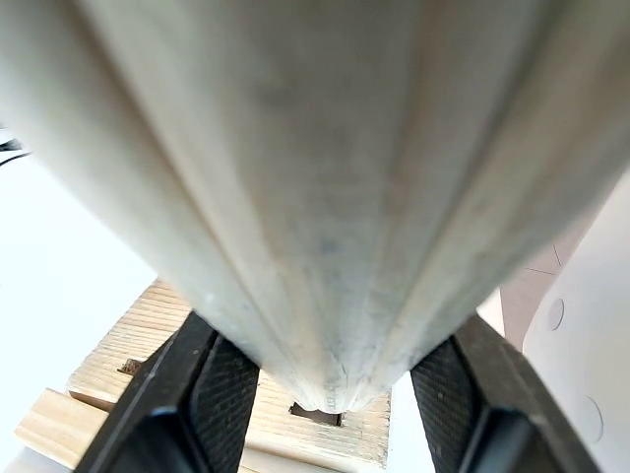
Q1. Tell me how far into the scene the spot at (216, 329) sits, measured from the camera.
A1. approx. 0.064 m

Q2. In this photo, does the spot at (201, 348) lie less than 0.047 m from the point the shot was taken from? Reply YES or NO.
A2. NO

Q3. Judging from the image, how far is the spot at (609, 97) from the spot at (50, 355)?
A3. approx. 0.385 m

